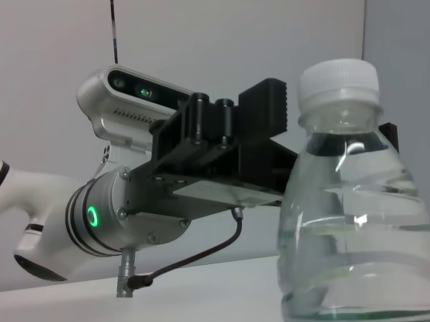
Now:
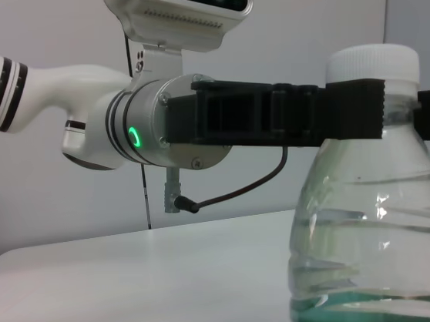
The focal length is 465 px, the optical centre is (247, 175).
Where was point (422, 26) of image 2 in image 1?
[393, 86]
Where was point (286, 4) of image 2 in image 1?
[268, 62]
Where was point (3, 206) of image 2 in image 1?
out of view
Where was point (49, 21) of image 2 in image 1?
[42, 72]
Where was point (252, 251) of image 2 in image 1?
[231, 297]
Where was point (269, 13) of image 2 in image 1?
[252, 70]
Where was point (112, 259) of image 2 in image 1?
[91, 304]
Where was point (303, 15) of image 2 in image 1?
[283, 73]
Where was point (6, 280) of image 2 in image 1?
out of view
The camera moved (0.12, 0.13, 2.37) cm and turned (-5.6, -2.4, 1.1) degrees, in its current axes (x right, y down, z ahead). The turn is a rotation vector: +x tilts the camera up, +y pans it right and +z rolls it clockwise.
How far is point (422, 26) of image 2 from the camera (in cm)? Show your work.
Same point in image 1: (393, 86)
Lens distortion: small
Without the rotation = (393, 86) rotated by (5.6, 2.4, -1.1) degrees = (416, 33)
Disparity in y = 33 - 26 = 7 px, too small to triangulate
Estimated depth ≈ 65.8 cm
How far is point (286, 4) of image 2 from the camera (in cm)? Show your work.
Same point in image 1: (268, 62)
Lens distortion: small
Without the rotation = (268, 62) rotated by (5.6, 2.4, -1.1) degrees = (286, 12)
Disparity in y = 12 - 4 = 8 px, too small to triangulate
Estimated depth ≈ 69.8 cm
